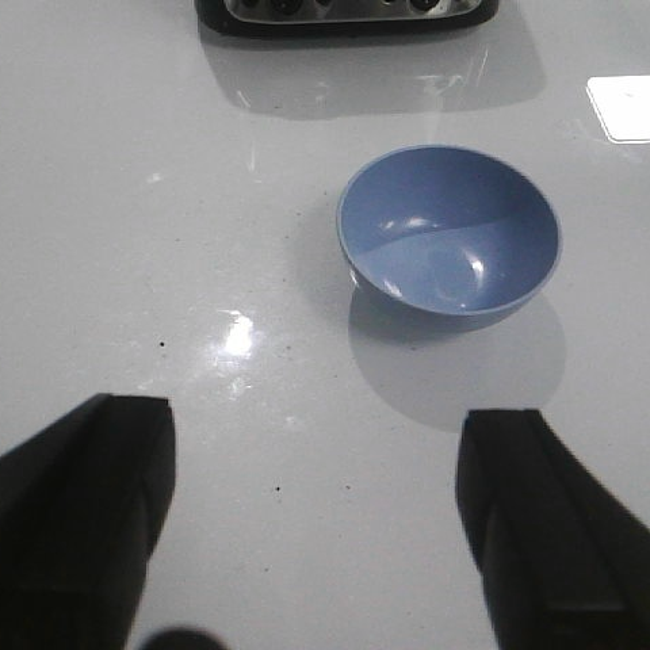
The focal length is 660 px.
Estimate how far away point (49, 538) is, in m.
0.081
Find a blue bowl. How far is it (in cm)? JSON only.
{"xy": [451, 237], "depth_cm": 45.5}
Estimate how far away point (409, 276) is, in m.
0.440
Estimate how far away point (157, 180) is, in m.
0.487
